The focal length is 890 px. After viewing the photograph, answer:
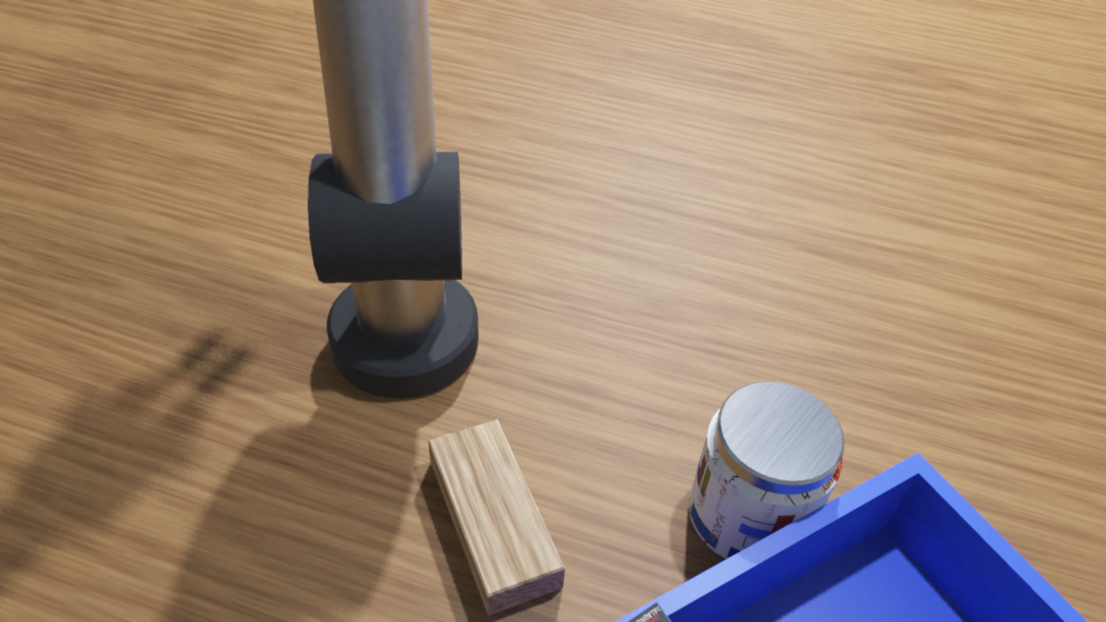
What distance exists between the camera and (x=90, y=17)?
1.101 metres

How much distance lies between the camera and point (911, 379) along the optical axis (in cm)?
75.3

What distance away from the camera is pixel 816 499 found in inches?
22.31

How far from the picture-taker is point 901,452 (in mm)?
702

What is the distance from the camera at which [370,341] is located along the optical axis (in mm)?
712

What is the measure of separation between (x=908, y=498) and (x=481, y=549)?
297 millimetres

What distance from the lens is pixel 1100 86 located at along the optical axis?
3.559 ft

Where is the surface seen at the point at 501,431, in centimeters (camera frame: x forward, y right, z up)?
(66.3, -3.8, -9.0)

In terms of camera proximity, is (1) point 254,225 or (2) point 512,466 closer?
(2) point 512,466

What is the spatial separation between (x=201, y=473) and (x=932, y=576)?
0.533m

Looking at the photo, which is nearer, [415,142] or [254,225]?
[415,142]

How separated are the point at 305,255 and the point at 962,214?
2.143ft

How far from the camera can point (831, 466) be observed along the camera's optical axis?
560 mm

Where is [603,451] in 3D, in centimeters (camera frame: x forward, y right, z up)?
(69.1, 3.9, -10.9)

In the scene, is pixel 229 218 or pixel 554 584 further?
pixel 229 218

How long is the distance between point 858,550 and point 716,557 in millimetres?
103

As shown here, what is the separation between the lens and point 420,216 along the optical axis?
0.612 meters
